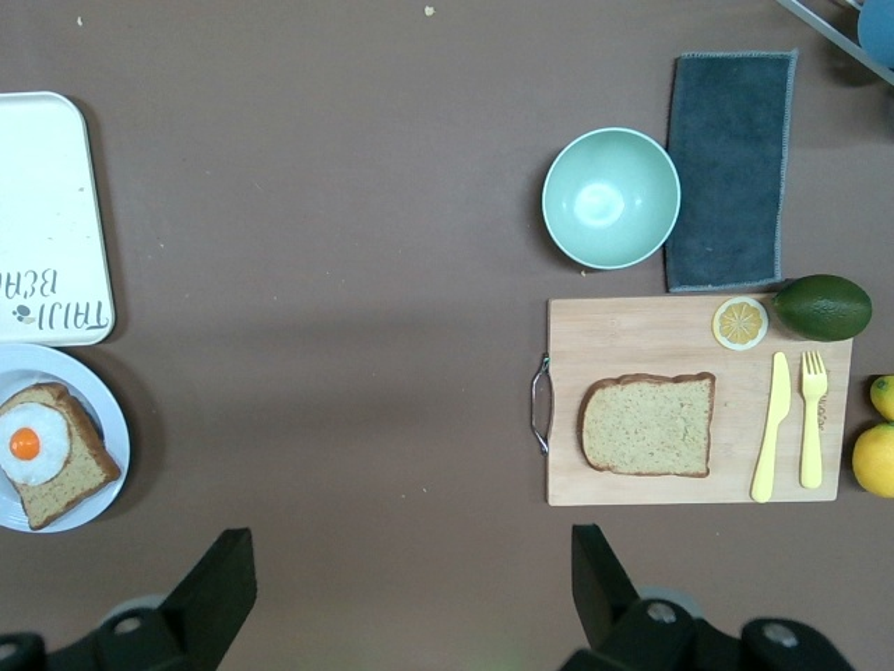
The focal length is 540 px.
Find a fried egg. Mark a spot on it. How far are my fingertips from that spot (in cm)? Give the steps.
Where the fingertips would meet: pixel (414, 534), depth ≈ 16.4 cm
Fried egg: pixel (35, 446), depth ≈ 57.9 cm
Ahead = object depth − fingertip depth = 57.9 − 16.4 = 41.5 cm
Right of the fingertips ≈ -43.8 cm
Down from the fingertips ≈ 5.8 cm
Straight-line distance = √(ahead² + right² + down²) = √(41.5² + (-43.8)² + 5.8²) = 60.6 cm
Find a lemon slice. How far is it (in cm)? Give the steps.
Location: (741, 320)
Opposite edges: (713, 323), (767, 323)
Apparent span = 767 − 713 = 54 px
Actual span ≈ 5.8 cm
Depth = focal length × actual span ÷ apparent span = 540 × 5.8 ÷ 54 = 58.0 cm
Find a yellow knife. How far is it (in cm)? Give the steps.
Location: (780, 387)
Opposite edges: (761, 502), (786, 356)
Apparent span = √((786 − 761)² + (502 − 356)²) = 148 px
Actual span ≈ 16.9 cm
Depth = focal length × actual span ÷ apparent span = 540 × 16.9 ÷ 148 = 61.7 cm
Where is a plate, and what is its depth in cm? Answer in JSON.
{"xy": [25, 364], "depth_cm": 58.0}
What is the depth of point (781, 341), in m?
0.581
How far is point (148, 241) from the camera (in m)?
0.586
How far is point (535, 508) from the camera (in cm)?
62.9
